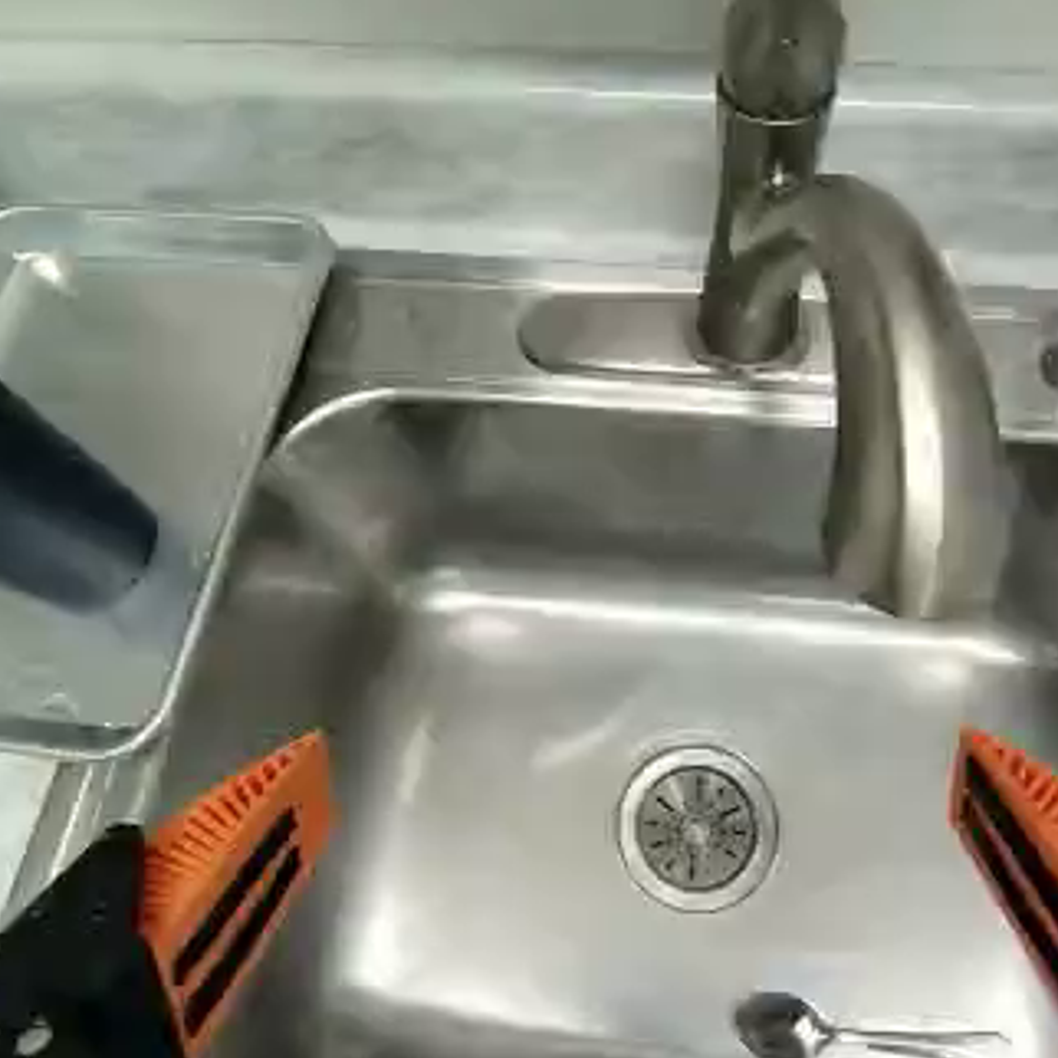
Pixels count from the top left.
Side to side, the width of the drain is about 4.4 in.
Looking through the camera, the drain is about 22.4 in away.
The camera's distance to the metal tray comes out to 18.6 in.
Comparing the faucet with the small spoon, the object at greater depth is the small spoon.
